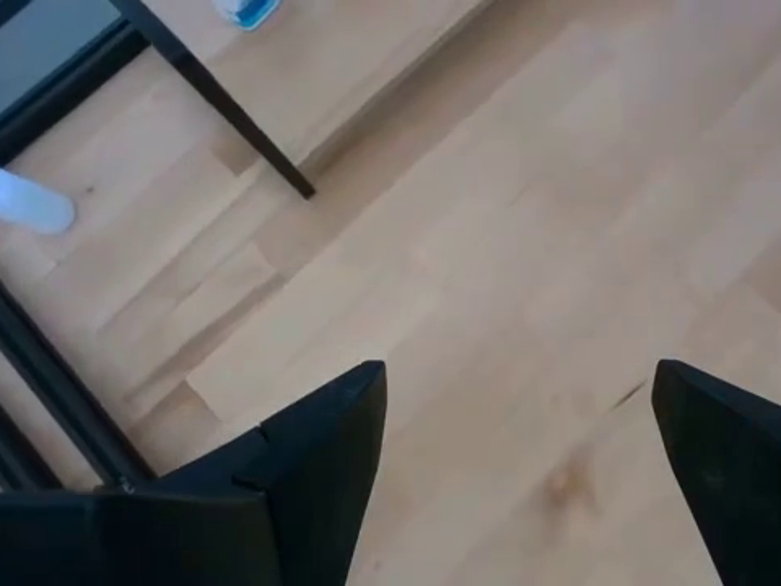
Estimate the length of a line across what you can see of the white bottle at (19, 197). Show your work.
Actual size ≈ 3.2 cm
Edges: (10, 221), (26, 180)
Size in pixels = √((26 - 10)² + (221 - 180)²) = 44 px
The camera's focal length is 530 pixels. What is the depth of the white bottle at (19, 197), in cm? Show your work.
Distance from the camera = focal length · actual size / size in pixels = 530 · 3.2 / 44 = 38.5 cm
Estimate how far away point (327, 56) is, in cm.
38.6
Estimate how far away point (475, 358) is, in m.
0.39
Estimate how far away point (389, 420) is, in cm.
38.8
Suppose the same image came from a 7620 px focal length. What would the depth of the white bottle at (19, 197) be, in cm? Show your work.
Distance from the camera = focal length · actual size / size in pixels = 7620 · 3.2 / 44 = 554.2 cm
